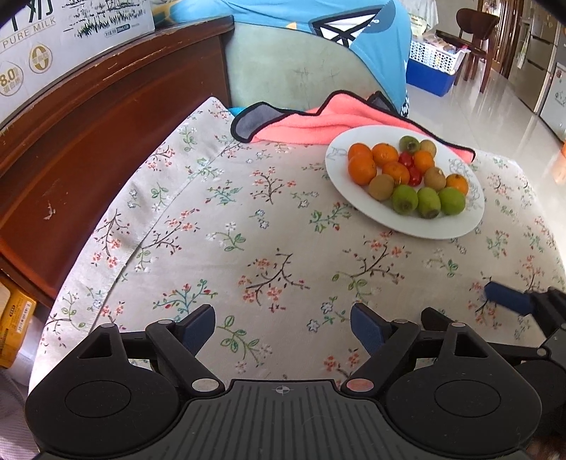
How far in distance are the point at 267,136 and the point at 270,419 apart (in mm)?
345

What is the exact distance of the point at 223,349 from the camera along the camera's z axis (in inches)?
7.21

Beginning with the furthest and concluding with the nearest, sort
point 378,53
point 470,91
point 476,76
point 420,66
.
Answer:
point 476,76, point 470,91, point 420,66, point 378,53

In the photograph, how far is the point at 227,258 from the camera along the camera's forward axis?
23.1 centimetres

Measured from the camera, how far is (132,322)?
196 millimetres

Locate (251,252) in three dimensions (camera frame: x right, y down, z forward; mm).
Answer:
(-29, 7, 234)

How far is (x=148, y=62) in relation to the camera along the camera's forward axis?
0.215m

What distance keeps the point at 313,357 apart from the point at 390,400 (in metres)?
0.134

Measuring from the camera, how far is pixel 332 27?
29.5cm

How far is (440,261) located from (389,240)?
5.6cm

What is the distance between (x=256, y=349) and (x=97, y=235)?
0.190 metres

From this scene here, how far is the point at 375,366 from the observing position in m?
0.068

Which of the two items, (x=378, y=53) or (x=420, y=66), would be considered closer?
(x=378, y=53)

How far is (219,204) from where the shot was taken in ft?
0.897

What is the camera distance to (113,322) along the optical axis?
0.643 feet

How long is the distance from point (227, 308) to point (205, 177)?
177mm

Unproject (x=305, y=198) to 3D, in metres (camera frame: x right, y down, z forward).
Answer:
(0.023, -0.048, 0.273)

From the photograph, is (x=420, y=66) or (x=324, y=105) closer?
(x=324, y=105)

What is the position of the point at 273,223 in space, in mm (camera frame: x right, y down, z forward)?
(-9, -20, 253)

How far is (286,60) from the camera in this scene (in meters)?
0.366

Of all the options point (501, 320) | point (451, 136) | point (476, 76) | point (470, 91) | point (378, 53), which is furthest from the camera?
point (476, 76)

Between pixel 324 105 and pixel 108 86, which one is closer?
pixel 108 86

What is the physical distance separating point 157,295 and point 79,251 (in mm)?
112
